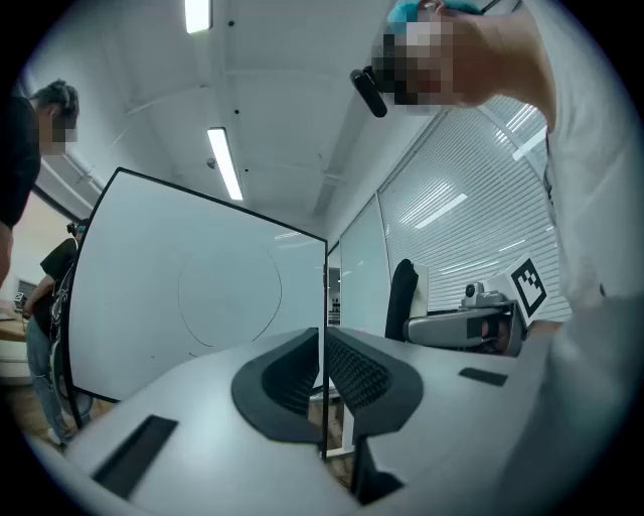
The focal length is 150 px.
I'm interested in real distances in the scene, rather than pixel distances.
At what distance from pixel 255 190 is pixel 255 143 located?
1.03 m

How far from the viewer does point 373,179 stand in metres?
1.53

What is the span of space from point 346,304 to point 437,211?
5.041ft

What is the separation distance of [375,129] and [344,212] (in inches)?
47.76

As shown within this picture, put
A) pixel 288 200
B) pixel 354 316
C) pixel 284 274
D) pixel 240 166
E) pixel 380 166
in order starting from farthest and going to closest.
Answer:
pixel 288 200, pixel 240 166, pixel 354 316, pixel 380 166, pixel 284 274

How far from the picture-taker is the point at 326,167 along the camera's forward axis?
7.373 ft

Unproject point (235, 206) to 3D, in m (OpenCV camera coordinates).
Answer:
(-0.403, -0.236, 0.641)

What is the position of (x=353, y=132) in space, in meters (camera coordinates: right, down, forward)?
(0.448, -1.730, 1.753)

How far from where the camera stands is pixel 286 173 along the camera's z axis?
2358mm

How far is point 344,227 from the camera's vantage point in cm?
222.7

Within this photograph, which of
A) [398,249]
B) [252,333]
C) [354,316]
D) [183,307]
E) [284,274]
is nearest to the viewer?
[183,307]

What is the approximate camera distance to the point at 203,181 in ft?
7.01

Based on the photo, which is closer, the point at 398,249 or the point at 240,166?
the point at 398,249

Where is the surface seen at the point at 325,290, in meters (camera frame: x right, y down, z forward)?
(0.023, 0.204, 0.884)

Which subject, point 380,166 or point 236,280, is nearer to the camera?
point 236,280

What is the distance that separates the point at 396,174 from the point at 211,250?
140.6cm

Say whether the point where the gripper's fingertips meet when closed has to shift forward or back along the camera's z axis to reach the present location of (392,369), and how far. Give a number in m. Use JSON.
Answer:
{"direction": "back", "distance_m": 0.056}

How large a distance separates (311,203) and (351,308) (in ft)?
7.28

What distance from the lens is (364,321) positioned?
147.1 cm

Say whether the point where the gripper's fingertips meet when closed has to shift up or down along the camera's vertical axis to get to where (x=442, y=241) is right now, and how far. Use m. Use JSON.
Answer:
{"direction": "up", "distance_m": 0.142}

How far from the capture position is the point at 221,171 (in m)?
1.56

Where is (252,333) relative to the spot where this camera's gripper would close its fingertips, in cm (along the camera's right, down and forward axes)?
(-29.6, 26.5, 44.8)

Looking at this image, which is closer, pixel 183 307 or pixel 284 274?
pixel 183 307

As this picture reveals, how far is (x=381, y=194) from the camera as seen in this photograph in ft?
4.38

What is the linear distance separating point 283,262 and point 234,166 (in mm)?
1644

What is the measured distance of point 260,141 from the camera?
1.76 metres

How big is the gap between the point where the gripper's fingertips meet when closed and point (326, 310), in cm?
78.7
